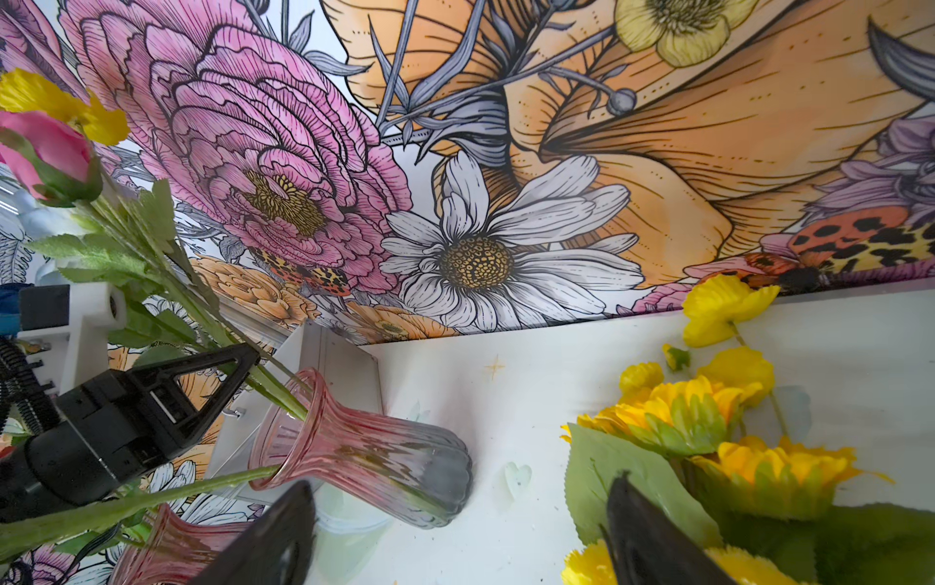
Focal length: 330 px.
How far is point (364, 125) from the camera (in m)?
0.259
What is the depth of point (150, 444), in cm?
23.0
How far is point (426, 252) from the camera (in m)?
0.378
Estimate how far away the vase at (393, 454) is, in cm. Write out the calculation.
Actual size ≈ 22.6 cm
Endpoints: (262, 424), (471, 472)
Apparent size = √((471 − 262)² + (472 − 424)²) = 214 px
Depth = focal length × actual size ÷ apparent size = 330 × 22.6 ÷ 214 = 34.9 cm
